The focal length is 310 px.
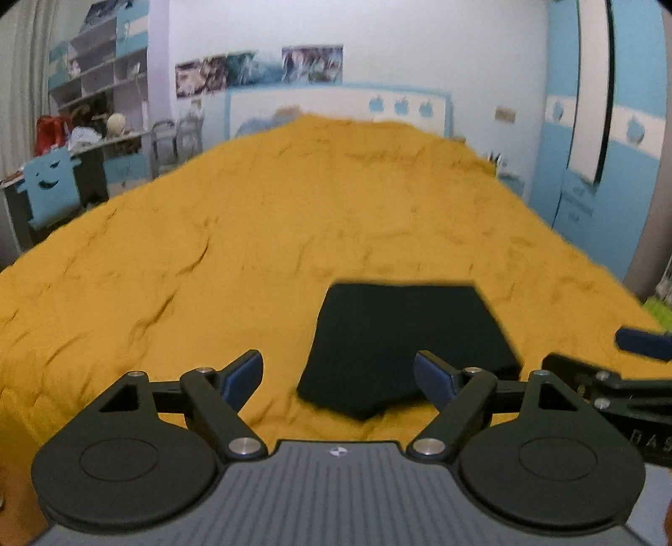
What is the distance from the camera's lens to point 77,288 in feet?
1.595

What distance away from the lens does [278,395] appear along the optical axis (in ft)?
0.987

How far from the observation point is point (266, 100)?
1.938 metres

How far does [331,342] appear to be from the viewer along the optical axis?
368 mm

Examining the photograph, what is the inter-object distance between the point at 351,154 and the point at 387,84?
87.0cm

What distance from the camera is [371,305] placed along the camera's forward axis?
17.17 inches

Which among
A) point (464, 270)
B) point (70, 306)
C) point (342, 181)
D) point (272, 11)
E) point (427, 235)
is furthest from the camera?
point (272, 11)

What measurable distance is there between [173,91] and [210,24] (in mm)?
608

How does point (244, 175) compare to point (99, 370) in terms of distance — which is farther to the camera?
point (244, 175)

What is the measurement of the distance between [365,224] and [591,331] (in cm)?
57.3

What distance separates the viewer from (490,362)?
318 mm

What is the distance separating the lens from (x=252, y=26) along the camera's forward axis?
1652 millimetres

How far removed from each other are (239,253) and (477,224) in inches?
24.78

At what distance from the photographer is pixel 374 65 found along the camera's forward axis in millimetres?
1806

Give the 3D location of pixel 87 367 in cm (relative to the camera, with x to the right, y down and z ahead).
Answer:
(-30.0, 10.8, 28.1)

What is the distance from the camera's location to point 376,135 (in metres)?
1.606

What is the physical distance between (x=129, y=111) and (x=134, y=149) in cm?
44.2

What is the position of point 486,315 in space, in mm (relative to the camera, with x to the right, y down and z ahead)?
(209, 51, 403)

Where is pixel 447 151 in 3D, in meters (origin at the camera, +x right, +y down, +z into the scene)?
(0.595, -0.678, 1.521)

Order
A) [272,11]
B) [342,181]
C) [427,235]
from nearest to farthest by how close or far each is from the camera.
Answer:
[427,235]
[342,181]
[272,11]

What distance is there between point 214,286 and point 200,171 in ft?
2.748

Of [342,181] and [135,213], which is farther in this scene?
[342,181]

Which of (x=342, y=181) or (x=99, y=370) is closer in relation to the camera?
(x=99, y=370)
